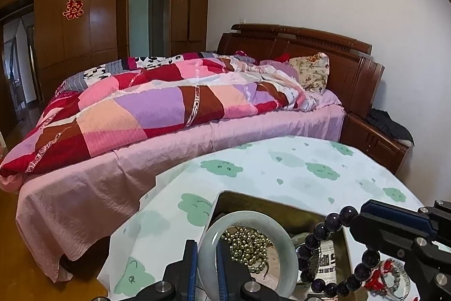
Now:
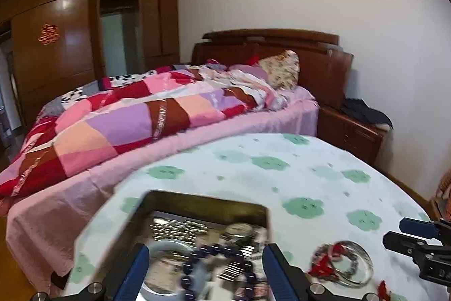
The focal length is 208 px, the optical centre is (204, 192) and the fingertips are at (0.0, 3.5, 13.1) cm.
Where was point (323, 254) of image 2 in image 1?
[375, 269]
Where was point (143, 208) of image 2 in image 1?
[216, 209]
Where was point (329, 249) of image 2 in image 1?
[381, 265]
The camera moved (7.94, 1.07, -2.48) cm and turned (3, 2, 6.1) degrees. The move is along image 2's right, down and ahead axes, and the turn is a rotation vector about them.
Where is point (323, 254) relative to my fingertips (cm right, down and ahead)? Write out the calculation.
Match in image 1: (375, 269)
Lens distortion: too large to triangulate
Depth ≈ 20.9 cm
Right of the camera ≈ 14.0 cm
Down from the camera ≈ 7.3 cm
From the fingertips = (right, down, depth) - fingertips = (14.0, 7.3, 20.9) - (0.0, 3.5, 13.1) = (14.0, 3.8, 7.8) cm
Between the fingers? no
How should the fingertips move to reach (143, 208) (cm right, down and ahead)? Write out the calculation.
Match in image 1: (216, 209)
Lens distortion: small
Without the rotation = (216, 209) rotated by (-3, -2, -6.1) degrees = (211, 219)
Shift in x = 211 - 143 = 68 px
Pixels from centre = 211 - 204 = 7 px
Depth = (focal length × move right - pixels from centre × move ahead) / shift = (208 × 7.94 - 7 × (-2.48)) / 68 = (1651.52 - (-17.36)) / 68 = 1668.88 / 68 = 24.5 cm
Right of the camera ≈ -7.5 cm
Down from the camera ≈ 1.9 cm
From the fingertips = (right, down, depth) - fingertips = (-7.5, 1.9, 24.5) - (0.0, 3.5, 13.1) = (-7.5, -1.6, 11.4) cm
Between the fingers? no
